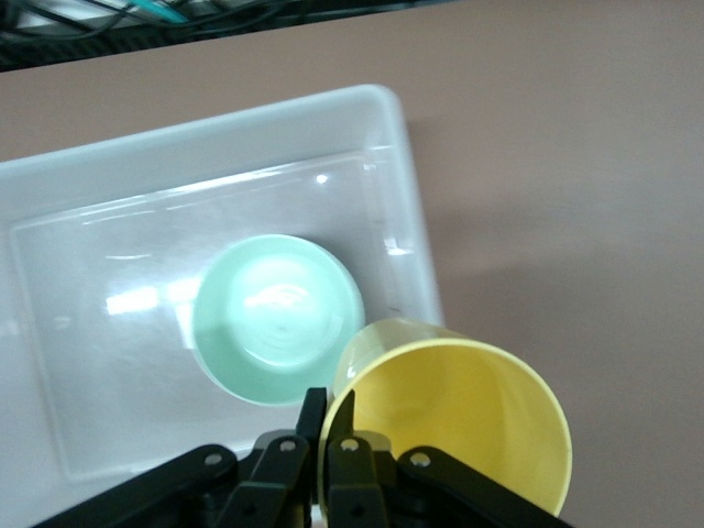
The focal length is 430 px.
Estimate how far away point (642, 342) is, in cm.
34.4
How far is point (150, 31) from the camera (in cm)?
35.2
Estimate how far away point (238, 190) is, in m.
0.337
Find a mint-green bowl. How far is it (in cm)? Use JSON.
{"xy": [279, 308], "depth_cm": 34.1}
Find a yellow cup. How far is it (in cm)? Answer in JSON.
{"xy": [441, 389], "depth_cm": 19.6}
